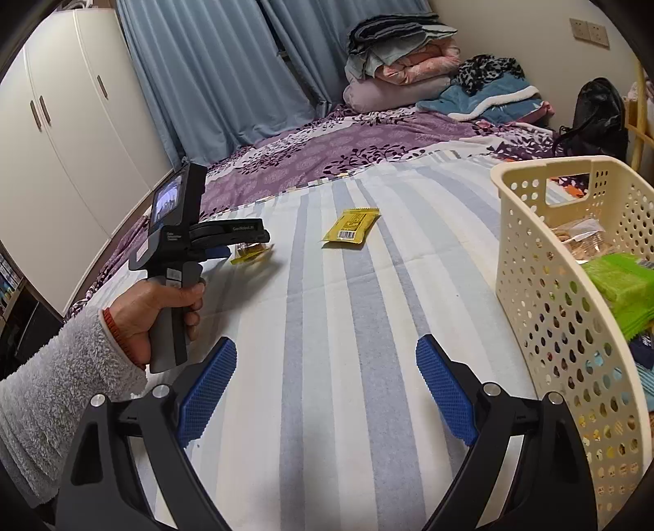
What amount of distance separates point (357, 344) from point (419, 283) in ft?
0.259

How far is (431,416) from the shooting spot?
0.437ft

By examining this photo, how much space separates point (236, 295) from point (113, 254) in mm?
982

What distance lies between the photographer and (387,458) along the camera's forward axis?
12.2 cm

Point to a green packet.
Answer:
[621, 282]

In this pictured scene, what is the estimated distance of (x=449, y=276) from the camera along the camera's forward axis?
20.8 centimetres

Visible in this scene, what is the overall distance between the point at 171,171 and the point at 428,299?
5.478 feet

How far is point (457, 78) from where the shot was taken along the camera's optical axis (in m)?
0.771

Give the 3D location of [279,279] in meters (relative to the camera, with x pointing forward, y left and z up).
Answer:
(0.285, 0.054, -0.012)

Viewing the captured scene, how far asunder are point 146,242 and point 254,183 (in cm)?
69.8

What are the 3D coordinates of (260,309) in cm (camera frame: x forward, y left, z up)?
(25.8, 7.0, -4.2)

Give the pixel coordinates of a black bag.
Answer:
(597, 114)

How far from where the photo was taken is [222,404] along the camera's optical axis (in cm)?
18.4

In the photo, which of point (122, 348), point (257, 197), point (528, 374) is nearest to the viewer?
point (528, 374)

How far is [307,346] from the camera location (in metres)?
0.206

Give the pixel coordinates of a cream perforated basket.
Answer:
[544, 262]

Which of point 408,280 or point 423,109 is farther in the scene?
point 423,109

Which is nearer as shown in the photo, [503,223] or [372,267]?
[503,223]

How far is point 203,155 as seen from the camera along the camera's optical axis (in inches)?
51.74

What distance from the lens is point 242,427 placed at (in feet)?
0.538
